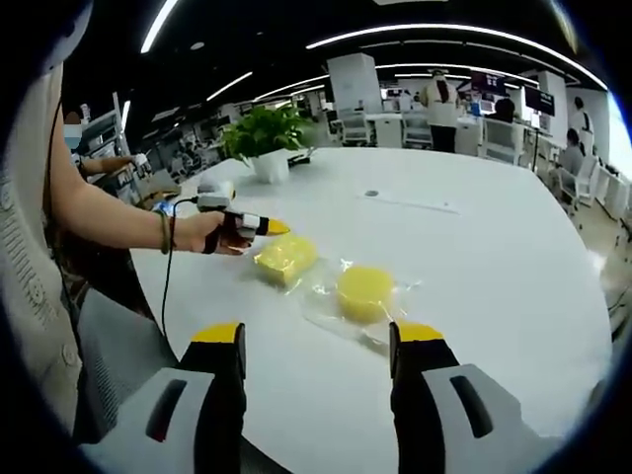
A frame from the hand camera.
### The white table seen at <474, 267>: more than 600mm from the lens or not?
No.

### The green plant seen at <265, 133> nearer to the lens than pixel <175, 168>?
Yes.

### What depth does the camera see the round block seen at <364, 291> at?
About 26.1cm.

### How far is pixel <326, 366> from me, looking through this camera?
About 22.0cm.

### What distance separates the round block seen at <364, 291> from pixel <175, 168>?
About 609.6cm.

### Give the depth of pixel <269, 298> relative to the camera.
About 33.4cm.

